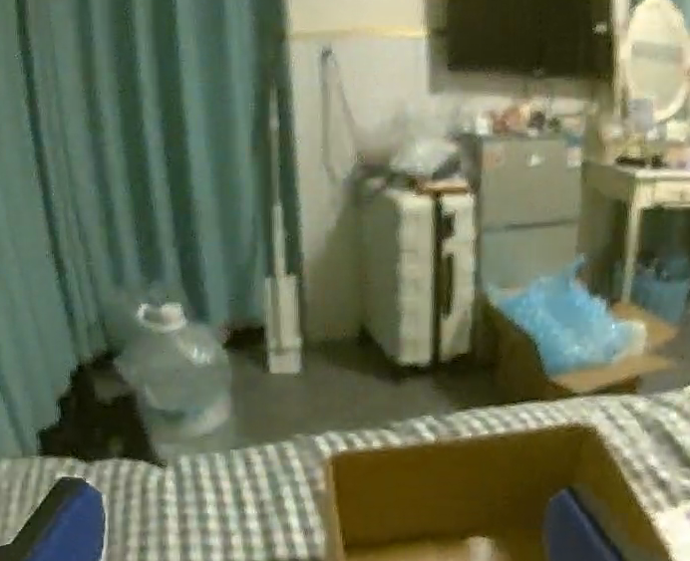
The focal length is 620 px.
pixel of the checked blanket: column 226, row 510
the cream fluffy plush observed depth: no cream fluffy plush visible
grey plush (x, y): not in frame
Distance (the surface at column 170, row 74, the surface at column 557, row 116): 5ft
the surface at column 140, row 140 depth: 7ft
